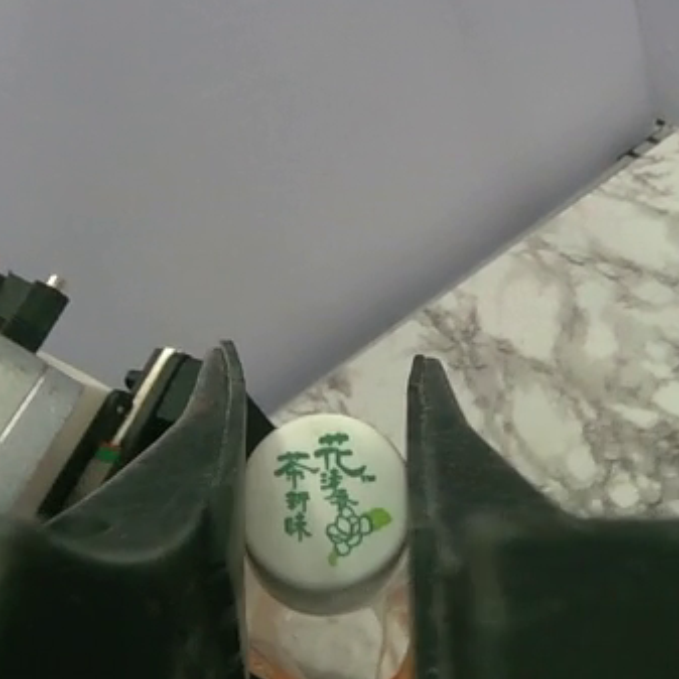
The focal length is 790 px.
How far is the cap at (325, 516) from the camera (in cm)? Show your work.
Actual size: about 3.1 cm
Edge pixels: (325, 414), (325, 611)
Size in the image = 611 - 414 = 197 px
Depth = focal length * actual size / size in the image = 790 * 3.1 / 197 = 12.4 cm
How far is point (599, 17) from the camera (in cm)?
81.7
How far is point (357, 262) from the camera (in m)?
0.81
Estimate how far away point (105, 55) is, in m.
0.59
